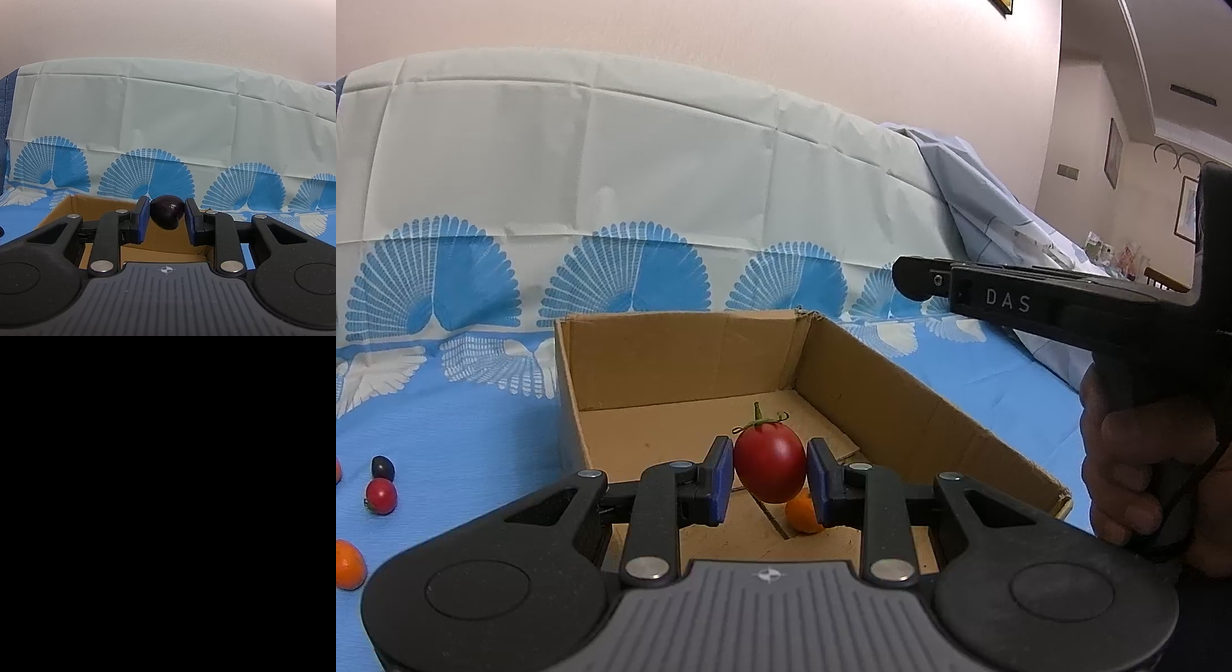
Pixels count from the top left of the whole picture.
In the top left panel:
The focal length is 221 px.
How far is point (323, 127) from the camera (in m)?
0.630
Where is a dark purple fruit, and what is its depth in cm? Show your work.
Pixel: (168, 212)
Opposite edges: (167, 194), (167, 230)
Size in the image = 230 - 194 = 36 px
Actual size: about 2.3 cm
Depth = focal length * actual size / size in the image = 221 * 2.3 / 36 = 14.1 cm
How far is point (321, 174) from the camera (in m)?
0.629
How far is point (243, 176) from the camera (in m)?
0.622
